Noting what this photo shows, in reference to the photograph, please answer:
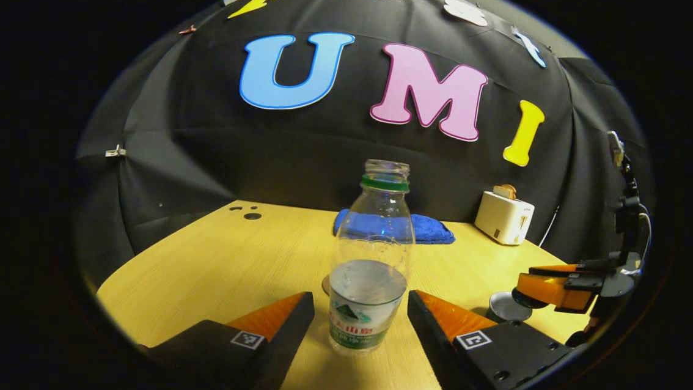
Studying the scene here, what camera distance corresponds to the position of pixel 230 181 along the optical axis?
1.845 feet

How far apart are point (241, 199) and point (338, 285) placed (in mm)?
592

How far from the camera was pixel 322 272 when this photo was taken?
316 mm

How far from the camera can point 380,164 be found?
11.7 centimetres

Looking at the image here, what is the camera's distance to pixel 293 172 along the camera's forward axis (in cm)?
56.0

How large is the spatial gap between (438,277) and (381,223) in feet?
0.977

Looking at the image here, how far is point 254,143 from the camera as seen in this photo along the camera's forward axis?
51.5 centimetres

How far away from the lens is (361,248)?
12.2 cm

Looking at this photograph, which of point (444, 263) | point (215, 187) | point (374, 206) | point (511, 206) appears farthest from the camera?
point (215, 187)

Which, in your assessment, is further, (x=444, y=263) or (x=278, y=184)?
(x=278, y=184)

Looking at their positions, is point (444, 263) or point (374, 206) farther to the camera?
point (444, 263)

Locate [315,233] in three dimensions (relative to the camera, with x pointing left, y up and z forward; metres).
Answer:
(0.077, -0.106, 0.467)

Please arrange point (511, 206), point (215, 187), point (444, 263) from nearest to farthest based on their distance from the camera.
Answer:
1. point (444, 263)
2. point (511, 206)
3. point (215, 187)

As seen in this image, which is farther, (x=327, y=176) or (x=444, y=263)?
(x=327, y=176)

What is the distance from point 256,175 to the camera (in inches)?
22.08

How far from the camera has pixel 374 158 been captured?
54.3 cm

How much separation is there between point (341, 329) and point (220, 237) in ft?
1.228

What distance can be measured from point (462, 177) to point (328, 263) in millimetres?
526

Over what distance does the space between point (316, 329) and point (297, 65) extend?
65.0cm

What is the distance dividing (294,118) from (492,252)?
0.700m

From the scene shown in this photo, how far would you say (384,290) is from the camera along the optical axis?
0.120 m

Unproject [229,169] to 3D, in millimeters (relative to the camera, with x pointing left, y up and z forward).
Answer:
(375, 99, 542)

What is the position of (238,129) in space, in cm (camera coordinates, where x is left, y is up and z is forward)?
(32.6, 22.3, 49.1)
